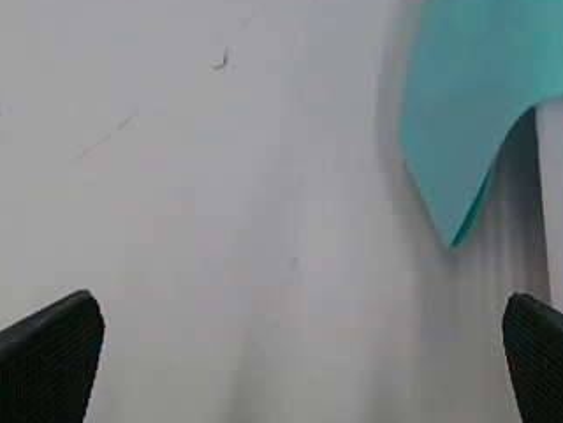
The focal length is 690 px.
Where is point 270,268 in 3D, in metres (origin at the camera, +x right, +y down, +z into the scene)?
(-0.004, 0.023, 0.280)

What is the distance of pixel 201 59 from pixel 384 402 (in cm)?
19.2

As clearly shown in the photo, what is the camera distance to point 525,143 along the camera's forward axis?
1.005 ft

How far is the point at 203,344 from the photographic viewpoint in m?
0.264

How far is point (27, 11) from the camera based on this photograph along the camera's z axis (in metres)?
0.372

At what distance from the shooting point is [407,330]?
10.31 inches

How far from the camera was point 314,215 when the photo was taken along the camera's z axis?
29.3cm

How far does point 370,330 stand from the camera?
0.263 metres

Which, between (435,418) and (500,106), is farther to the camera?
(435,418)

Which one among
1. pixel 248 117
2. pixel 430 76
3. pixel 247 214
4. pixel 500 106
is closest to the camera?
pixel 500 106

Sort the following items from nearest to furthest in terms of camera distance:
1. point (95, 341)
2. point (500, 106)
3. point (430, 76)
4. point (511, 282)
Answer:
point (95, 341) < point (500, 106) < point (430, 76) < point (511, 282)

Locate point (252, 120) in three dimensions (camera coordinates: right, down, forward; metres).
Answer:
(-0.013, -0.042, 0.322)

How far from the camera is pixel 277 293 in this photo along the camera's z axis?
10.78 inches

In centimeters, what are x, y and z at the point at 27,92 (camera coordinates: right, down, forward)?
(-12.3, -5.7, 34.0)

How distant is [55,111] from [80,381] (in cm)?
22.1

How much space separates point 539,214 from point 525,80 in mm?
112

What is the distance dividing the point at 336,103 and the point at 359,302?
0.339 ft

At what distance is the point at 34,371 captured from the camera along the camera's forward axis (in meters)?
0.117

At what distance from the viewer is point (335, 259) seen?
0.280 metres

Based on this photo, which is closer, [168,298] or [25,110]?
[168,298]

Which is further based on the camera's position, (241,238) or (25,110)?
(25,110)

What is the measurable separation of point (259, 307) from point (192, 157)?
81 mm

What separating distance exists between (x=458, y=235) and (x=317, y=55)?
154mm
